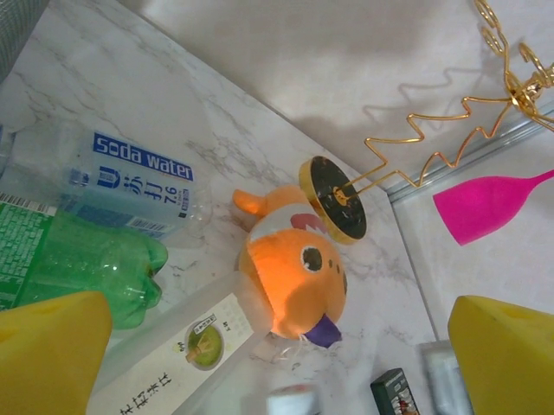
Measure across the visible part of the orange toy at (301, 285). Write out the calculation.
Real size: about 16.1 cm
Edges: (254, 195), (332, 342)
Apparent size = sqrt((332 - 254)^2 + (342 - 195)^2) = 166 px
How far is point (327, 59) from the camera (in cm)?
50.6
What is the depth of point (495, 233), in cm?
66.9
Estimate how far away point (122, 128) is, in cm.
31.5
